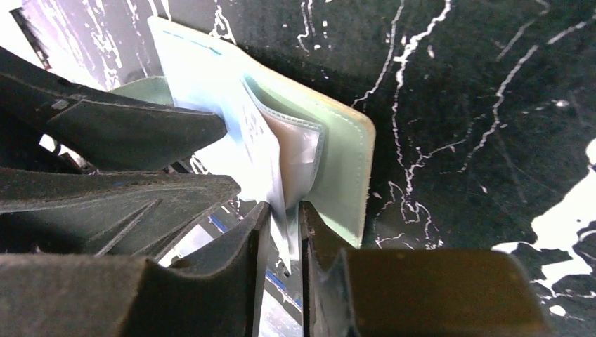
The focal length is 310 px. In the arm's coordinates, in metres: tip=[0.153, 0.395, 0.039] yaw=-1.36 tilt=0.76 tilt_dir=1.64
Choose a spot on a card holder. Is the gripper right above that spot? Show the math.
Card holder: at (344, 168)
Going straight down, the gripper lands at: (283, 206)
Offset right in the picture ≈ 0.021 m
Offset up in the picture ≈ 0.027 m
Picture right, in the arm's axes = (cos(yaw), sin(yaw)) = (cos(-1.36), sin(-1.36)) = (0.209, -0.978)
Picture up, in the arm's axes = (-sin(yaw), cos(yaw)) = (0.978, 0.209)
Move = offset right × picture right + offset up × picture up = 0.021 × (0.209, -0.978) + 0.027 × (0.978, 0.209) = (0.031, -0.015) m
Target = tip + move = (0.153, 0.395) + (0.031, -0.015) = (0.184, 0.380) m
Length of the move = √(0.031² + (-0.015)²) = 0.034 m
Lined up (within 0.02 m)? 0.034 ≥ 0.02, so no
